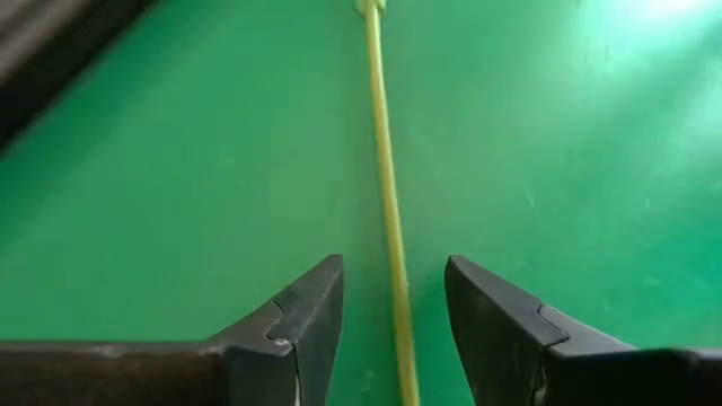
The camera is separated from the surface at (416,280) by 12.1 cm.
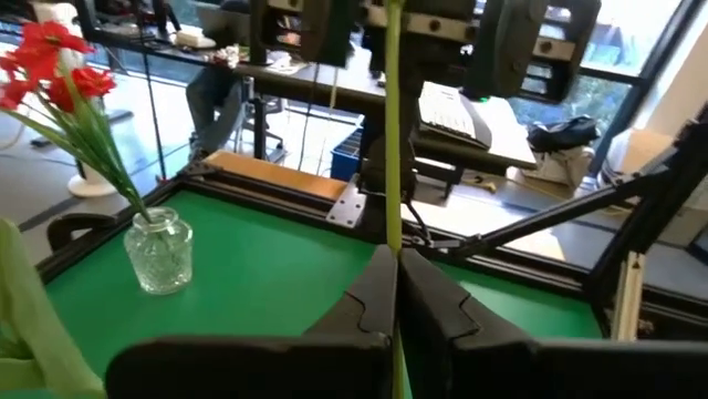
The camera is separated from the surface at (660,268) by 237.8 cm.
